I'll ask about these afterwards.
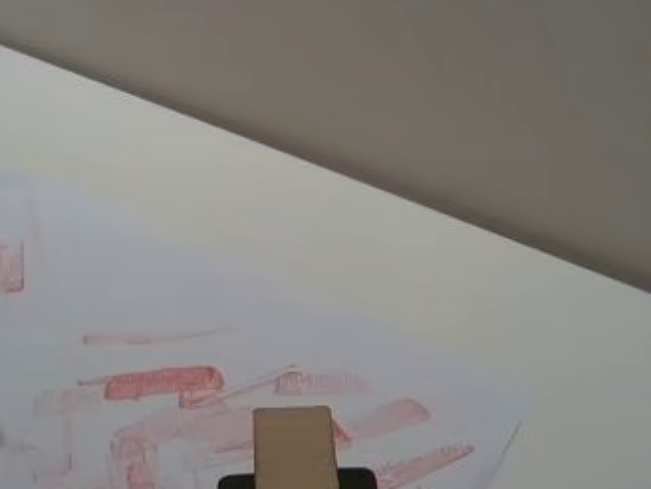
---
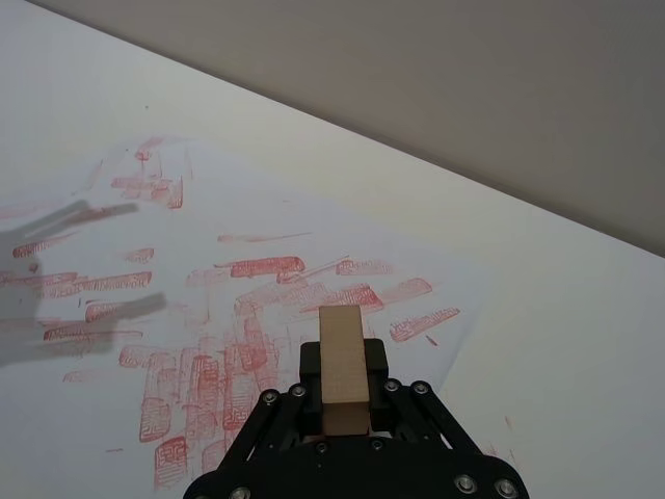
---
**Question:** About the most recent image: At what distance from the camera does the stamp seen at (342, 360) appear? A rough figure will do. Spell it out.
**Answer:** fifteen centimetres

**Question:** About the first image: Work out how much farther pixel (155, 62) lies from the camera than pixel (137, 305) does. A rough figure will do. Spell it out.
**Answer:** fourteen centimetres

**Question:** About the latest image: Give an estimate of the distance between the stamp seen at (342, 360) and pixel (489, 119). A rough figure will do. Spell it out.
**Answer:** twenty-three centimetres

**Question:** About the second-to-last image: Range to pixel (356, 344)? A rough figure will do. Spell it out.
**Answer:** thirty centimetres

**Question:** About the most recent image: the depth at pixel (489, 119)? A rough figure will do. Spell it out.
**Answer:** thirty centimetres

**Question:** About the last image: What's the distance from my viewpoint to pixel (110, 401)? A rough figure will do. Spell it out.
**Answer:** eighteen centimetres

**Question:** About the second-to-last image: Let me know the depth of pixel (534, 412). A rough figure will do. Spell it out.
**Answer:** twenty-eight centimetres

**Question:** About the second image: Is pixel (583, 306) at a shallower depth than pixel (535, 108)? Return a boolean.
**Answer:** true

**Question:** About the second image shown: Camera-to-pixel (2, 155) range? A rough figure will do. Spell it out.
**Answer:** thirty centimetres

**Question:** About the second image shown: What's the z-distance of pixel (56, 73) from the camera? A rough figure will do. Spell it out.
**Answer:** thirty-nine centimetres

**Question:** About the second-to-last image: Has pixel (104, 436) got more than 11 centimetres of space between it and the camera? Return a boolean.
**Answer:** true

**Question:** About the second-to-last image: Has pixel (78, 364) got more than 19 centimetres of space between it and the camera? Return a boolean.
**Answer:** true

